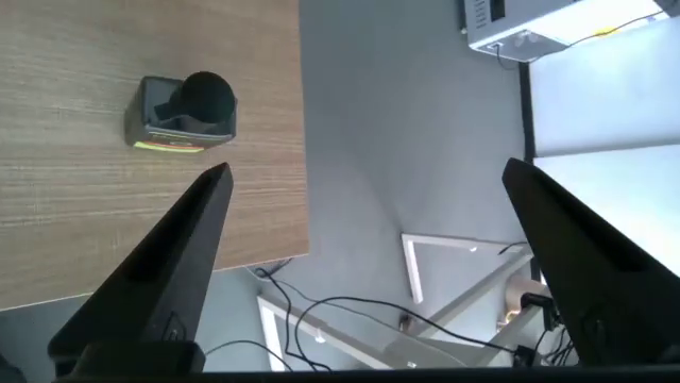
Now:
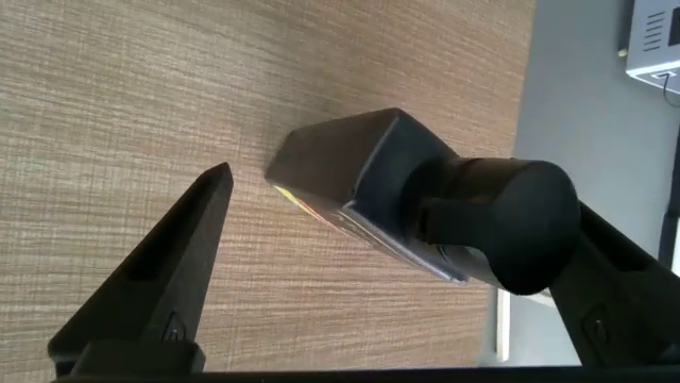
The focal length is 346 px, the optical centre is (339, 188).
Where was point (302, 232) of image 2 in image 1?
[151, 161]
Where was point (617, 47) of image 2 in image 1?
[459, 27]
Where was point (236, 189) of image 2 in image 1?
[96, 136]
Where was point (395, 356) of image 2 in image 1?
[241, 240]
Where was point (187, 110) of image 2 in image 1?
[50, 88]
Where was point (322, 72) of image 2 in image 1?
[144, 58]
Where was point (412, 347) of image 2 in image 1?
[253, 233]
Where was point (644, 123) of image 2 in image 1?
[493, 86]
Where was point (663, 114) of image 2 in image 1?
[505, 77]
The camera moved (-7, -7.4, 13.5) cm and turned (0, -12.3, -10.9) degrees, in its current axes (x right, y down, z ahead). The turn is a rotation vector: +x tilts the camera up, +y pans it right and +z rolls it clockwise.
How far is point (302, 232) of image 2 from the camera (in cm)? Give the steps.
Match in image 1: (151, 161)
Lens distortion: small
Corrected for the turn = (151, 161) rotated by (0, 12.3, 10.9) degrees = (245, 138)
Disparity in y = 138 - 232 = -94 px
Pixels from centre = 138 - 188 = -50 px
Depth = (focal length · move down - pixels from centre · move ahead) / disparity = (346 · (-7.4) - (-50) · 13.5) / (-94) = (-2560.4 - (-675)) / (-94) = -1885.4 / (-94) = 20.1 cm
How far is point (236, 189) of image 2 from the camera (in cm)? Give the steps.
Match in image 1: (96, 136)
Lens distortion: small
Corrected for the turn = (96, 136) rotated by (0, 12.3, 10.9) degrees = (205, 108)
Disparity in y = 108 - 189 = -81 px
Pixels from centre = 108 - 188 = -80 px
Depth = (focal length · move down - pixels from centre · move ahead) / disparity = (346 · (-7.4) - (-80) · 13.5) / (-81) = (-2560.4 - (-1080)) / (-81) = -1480.4 / (-81) = 18.3 cm
